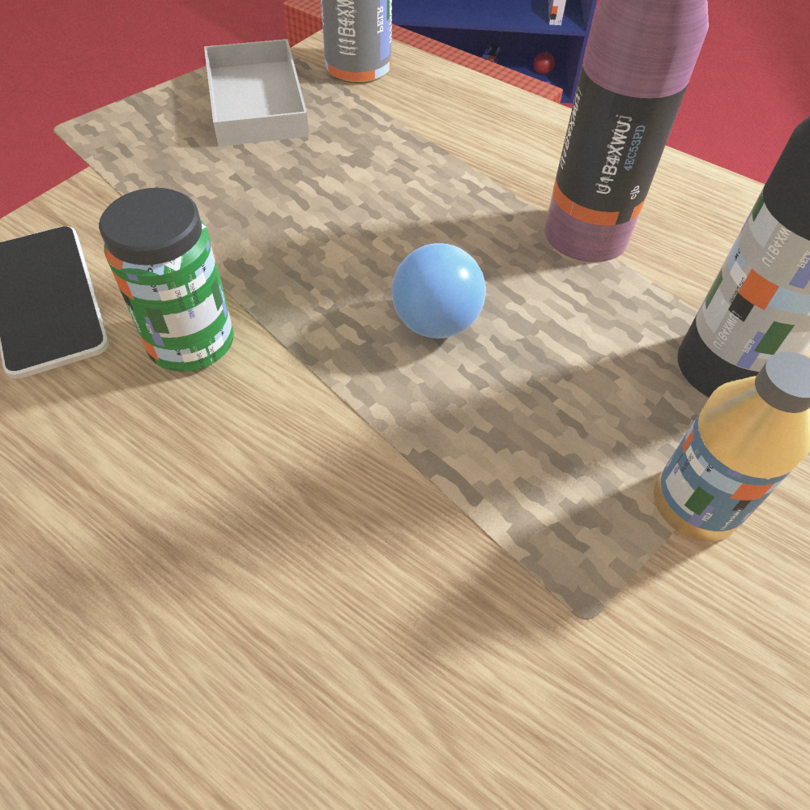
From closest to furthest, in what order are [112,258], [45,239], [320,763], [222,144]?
[320,763] → [112,258] → [45,239] → [222,144]

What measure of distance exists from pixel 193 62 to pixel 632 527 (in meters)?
2.485

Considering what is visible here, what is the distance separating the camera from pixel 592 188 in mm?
541

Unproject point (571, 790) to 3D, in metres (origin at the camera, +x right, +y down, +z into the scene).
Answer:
(0.087, 0.202, 0.361)

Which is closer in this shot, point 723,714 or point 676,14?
point 723,714

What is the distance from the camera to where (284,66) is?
0.769 m

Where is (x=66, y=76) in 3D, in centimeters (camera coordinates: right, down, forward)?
(-114.2, -110.6, 232.5)

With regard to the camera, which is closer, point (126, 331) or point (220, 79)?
point (126, 331)

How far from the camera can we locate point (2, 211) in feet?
6.279

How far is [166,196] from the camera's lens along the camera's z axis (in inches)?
17.64

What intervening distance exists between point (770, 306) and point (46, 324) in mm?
515

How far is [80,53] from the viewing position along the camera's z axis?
2416 millimetres

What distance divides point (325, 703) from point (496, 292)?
0.343 meters

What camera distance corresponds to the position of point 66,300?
54.7 centimetres

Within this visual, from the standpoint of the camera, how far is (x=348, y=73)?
74.7 centimetres

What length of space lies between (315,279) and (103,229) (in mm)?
187

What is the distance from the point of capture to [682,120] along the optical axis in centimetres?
225.7
